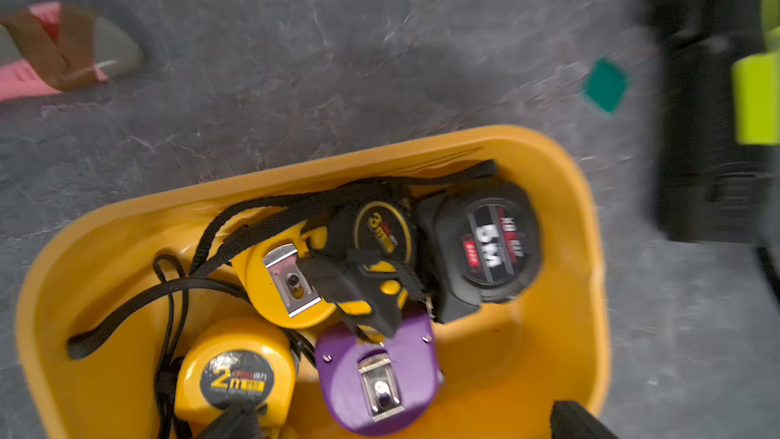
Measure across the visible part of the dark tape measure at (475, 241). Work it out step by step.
Actual span ~ 6.4 cm
Endpoints: (457, 187), (497, 302)
Span in pixels = sqrt((497 - 457)**2 + (302 - 187)**2) = 122 px
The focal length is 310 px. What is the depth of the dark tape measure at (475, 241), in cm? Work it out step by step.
Depth = focal length * actual span / span in pixels = 310 * 6.4 / 122 = 16.3 cm
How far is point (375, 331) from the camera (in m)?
0.156
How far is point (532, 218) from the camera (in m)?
0.167
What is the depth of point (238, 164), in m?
0.179
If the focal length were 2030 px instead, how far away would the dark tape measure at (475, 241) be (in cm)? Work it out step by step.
Depth = focal length * actual span / span in pixels = 2030 * 6.4 / 122 = 106.5 cm
